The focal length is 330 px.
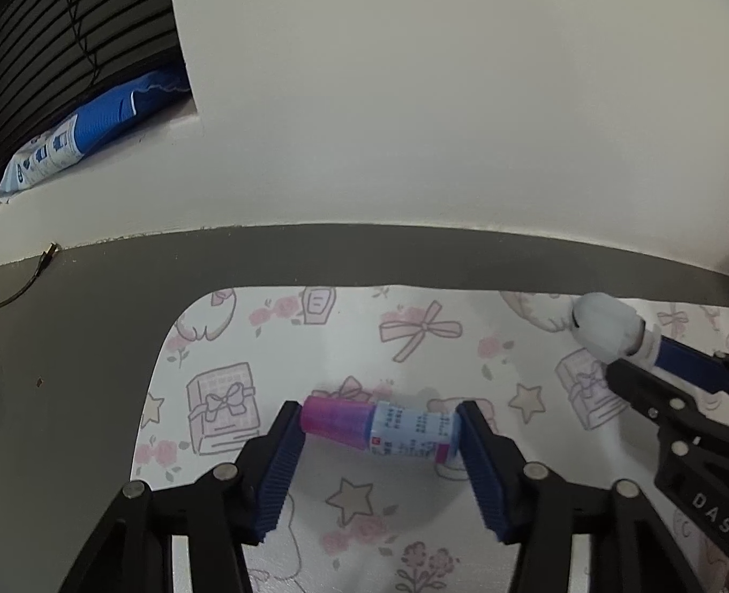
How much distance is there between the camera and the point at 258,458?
7.8cm

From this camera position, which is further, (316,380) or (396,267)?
(396,267)

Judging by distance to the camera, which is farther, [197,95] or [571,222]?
[571,222]

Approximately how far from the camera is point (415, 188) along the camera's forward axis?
18.6cm

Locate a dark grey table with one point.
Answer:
[79, 352]

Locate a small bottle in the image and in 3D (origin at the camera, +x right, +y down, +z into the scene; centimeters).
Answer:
(381,427), at (0.5, 4.2, 10.0)

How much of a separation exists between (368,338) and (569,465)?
0.115 meters

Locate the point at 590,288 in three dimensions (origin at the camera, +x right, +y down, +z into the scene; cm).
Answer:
(14.2, -0.8, 17.3)

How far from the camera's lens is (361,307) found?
0.557 ft

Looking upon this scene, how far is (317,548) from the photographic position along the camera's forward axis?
10.1 centimetres

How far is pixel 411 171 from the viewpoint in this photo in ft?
0.577

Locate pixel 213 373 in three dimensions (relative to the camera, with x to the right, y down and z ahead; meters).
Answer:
(-0.076, 0.037, 0.150)

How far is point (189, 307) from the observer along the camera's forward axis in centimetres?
17.5

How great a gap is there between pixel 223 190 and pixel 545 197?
0.202 metres

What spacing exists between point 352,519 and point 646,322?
8.24 inches

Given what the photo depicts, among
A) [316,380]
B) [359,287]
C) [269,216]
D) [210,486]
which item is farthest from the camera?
[269,216]

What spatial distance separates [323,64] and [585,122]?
13.9cm

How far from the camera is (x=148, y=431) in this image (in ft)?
0.428

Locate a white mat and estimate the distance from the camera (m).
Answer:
(416, 513), 0.109 m

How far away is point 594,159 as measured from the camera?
0.147 meters
